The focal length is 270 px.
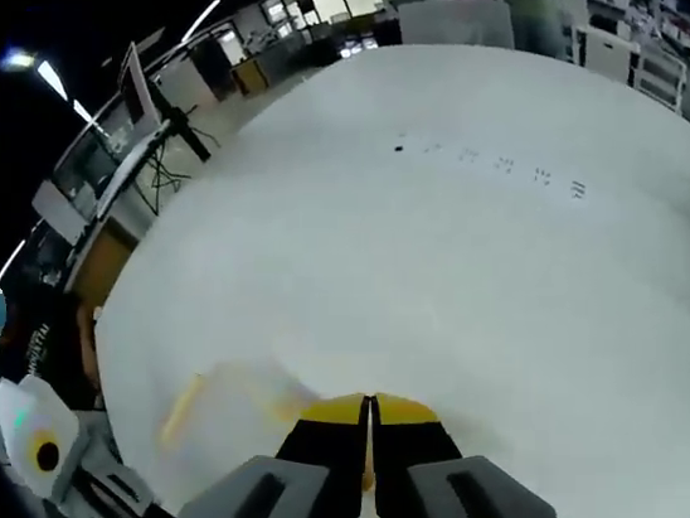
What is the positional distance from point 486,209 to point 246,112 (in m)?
4.289

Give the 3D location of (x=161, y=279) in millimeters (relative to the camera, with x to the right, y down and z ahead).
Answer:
(-298, 26, 358)

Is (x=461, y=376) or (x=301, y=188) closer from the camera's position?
(x=461, y=376)

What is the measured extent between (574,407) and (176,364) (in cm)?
37.8

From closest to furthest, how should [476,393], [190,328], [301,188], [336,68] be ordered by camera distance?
[476,393] < [190,328] < [301,188] < [336,68]

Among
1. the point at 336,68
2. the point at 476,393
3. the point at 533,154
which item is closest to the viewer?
the point at 476,393

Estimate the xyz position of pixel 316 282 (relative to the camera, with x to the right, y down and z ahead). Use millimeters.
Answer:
(-25, 21, 236)

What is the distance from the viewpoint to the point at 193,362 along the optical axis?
0.790ft

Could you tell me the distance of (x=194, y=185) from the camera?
51.2 cm

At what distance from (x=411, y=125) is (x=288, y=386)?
1.135 feet

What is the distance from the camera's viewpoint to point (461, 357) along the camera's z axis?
0.158 meters

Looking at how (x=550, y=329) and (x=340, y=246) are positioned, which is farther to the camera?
(x=340, y=246)

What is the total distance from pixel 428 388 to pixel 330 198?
8.61 inches

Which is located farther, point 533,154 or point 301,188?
point 301,188

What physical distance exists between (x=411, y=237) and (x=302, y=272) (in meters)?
0.104

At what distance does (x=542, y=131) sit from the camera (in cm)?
24.6

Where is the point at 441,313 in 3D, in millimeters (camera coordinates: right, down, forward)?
(69, 39, 180)

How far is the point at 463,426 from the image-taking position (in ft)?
0.432

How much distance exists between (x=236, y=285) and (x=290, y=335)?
0.101 meters

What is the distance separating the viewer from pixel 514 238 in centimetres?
18.8

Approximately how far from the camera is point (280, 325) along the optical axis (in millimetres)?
225

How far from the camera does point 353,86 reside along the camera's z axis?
508mm

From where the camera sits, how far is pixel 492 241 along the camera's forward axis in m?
0.195
